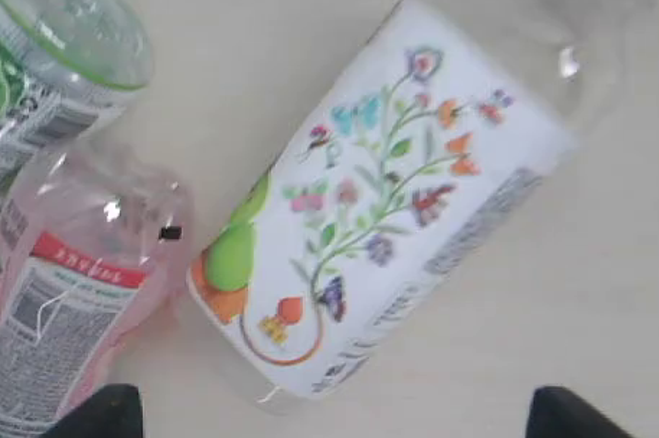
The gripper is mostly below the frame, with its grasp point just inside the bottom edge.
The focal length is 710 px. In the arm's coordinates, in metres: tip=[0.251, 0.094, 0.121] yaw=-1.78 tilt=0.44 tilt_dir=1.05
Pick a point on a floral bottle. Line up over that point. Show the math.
Floral bottle: pixel (470, 94)
Where the gripper would land: (487, 257)
Offset right in the picture: about 0.003 m
Offset up in the picture: about 0.055 m
Picture right, in the arm's axes = (cos(yaw), sin(yaw)) = (cos(-1.78), sin(-1.78)) = (-0.208, -0.978)
Picture up, in the arm's axes = (-sin(yaw), cos(yaw)) = (0.978, -0.208)
Move = offset right * picture right + offset up * picture up = 0.003 * (-0.208, -0.978) + 0.055 * (0.978, -0.208) = (0.053, -0.014) m
Target = tip + move = (0.251, 0.094) + (0.053, -0.014) = (0.304, 0.080) m
Length of the move = sqrt(0.053^2 + (-0.014)^2) = 0.055 m
Already lined up (within 0.02 m)? 0.055 >= 0.02, so no
